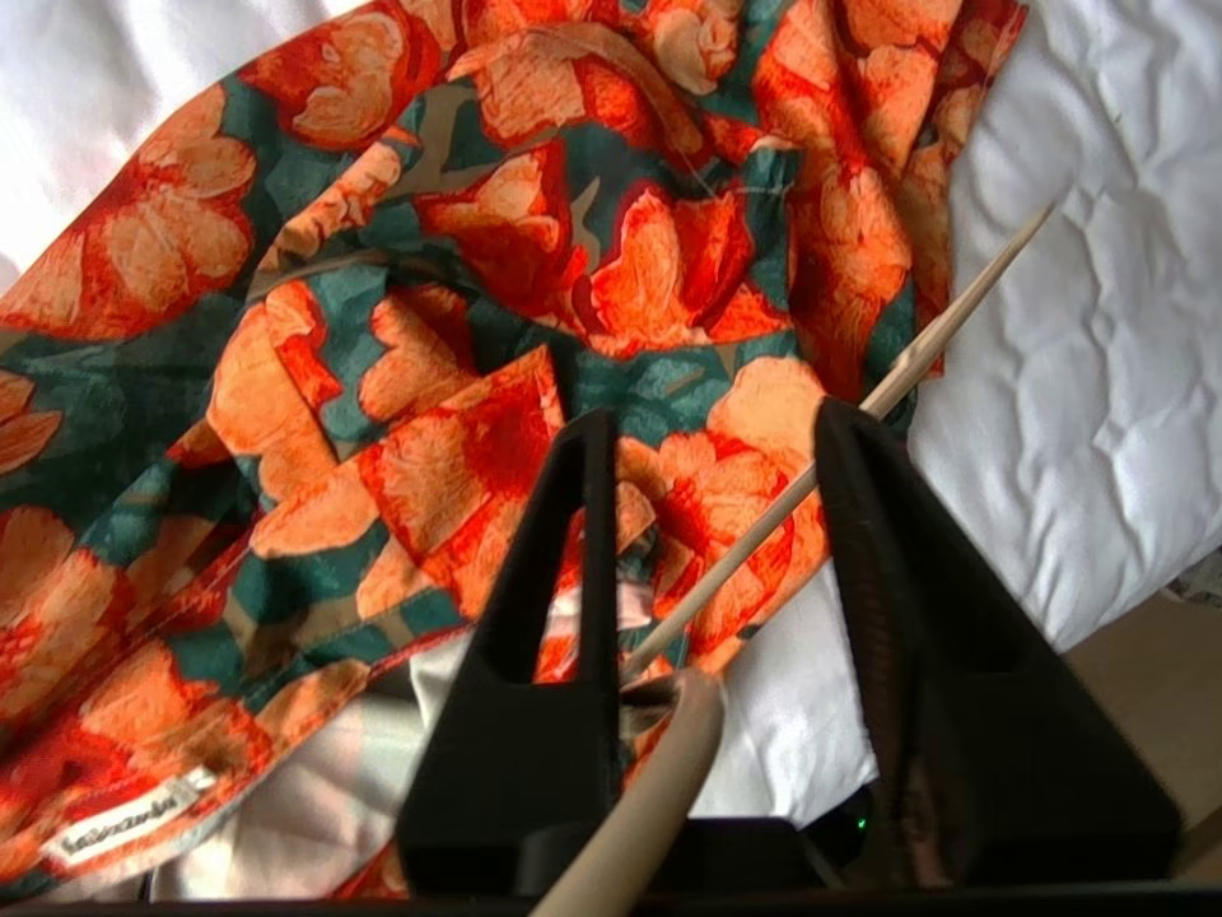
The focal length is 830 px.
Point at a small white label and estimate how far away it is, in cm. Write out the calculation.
Location: (115, 820)
Opposite edges: (51, 856), (214, 781)
Apparent size = sqrt((214 - 51)**2 + (856 - 781)**2) = 179 px
Actual size ~ 5.7 cm
Distance = focal length * actual size / apparent size = 830 * 5.7 / 179 = 26.4 cm
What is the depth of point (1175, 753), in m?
1.424
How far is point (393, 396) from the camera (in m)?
0.277
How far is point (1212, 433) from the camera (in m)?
0.486
